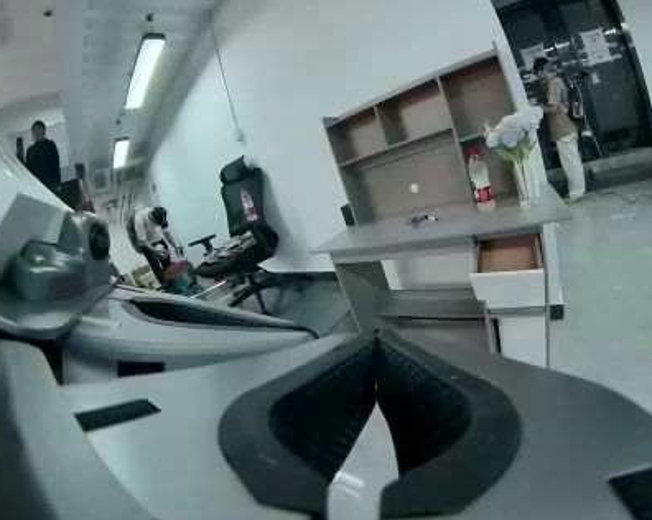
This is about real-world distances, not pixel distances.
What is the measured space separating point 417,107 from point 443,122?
14.7cm

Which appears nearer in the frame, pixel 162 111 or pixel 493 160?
pixel 493 160

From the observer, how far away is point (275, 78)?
4.515 ft

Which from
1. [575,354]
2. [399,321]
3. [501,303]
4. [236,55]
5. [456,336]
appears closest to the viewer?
[501,303]

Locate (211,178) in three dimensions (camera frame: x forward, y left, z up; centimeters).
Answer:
(242.2, 120.2, 78.7)

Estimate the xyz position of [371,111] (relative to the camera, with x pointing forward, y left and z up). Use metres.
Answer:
(1.005, -0.193, 0.691)

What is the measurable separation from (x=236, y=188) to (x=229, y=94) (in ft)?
2.589

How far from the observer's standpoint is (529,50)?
1770 millimetres

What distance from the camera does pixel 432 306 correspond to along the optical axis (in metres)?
1.128

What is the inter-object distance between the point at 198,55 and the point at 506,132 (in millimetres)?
2789

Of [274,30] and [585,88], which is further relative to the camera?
[585,88]

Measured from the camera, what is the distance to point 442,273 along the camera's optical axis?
4.002 ft

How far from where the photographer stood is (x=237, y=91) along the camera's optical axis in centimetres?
167.0

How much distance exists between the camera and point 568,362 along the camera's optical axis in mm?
725

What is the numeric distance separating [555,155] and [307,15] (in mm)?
3171

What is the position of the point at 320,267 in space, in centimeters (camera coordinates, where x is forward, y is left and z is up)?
(187.0, 4.4, -5.6)

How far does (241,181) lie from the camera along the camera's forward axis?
192.7cm

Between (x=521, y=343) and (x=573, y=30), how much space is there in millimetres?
3881

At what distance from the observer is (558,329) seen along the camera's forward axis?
2.897ft

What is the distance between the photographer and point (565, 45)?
142.5 cm

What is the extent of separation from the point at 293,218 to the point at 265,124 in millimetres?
710

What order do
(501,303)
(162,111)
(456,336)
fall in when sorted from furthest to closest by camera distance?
(162,111), (456,336), (501,303)

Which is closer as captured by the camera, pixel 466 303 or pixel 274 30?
pixel 466 303
